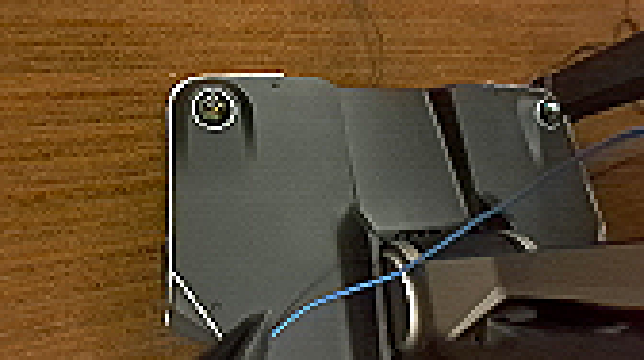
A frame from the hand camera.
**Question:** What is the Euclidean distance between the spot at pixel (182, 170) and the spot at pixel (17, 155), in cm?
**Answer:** 33.6 centimeters

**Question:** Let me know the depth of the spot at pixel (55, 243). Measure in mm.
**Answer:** 610 millimeters

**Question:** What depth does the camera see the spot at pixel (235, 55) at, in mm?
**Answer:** 714 millimeters

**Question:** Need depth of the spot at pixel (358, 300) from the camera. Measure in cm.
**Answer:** 39.9 centimeters

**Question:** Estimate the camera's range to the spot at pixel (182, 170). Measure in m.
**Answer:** 0.414 meters

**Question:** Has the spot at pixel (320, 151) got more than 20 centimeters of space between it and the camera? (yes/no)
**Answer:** yes

